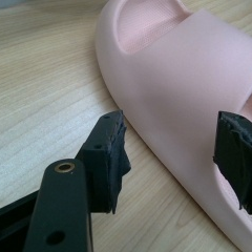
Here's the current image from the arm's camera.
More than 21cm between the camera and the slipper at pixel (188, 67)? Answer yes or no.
No.
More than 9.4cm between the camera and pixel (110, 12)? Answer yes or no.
Yes.
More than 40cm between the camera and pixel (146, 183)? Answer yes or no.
No.
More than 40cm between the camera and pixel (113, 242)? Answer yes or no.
No.
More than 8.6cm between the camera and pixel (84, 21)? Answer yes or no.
Yes.
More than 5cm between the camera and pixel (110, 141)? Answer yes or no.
Yes.
